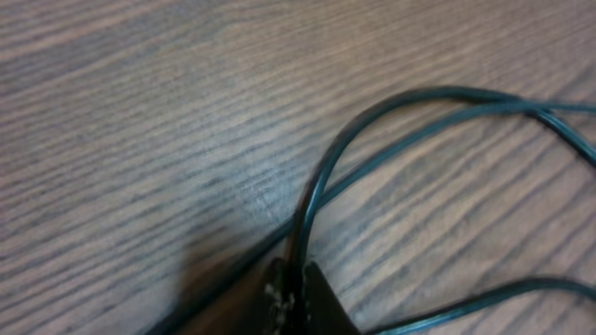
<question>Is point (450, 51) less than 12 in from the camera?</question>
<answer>yes</answer>
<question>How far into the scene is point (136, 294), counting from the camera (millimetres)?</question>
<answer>92 mm</answer>
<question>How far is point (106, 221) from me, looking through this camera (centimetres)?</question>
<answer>9.6 cm</answer>
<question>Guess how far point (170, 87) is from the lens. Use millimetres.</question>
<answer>111 mm</answer>
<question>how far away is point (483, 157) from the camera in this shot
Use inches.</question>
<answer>4.8 in</answer>
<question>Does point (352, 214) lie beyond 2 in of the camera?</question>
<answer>yes</answer>
